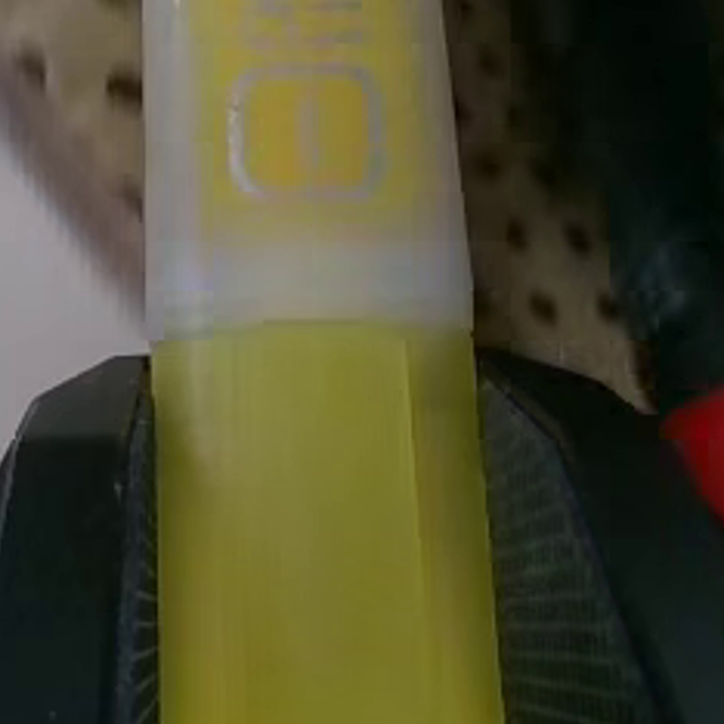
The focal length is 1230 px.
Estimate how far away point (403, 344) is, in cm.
9.0
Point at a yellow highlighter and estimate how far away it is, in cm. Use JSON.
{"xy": [326, 607], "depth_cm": 8.4}
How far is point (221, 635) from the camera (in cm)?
8.5
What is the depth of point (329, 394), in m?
0.088
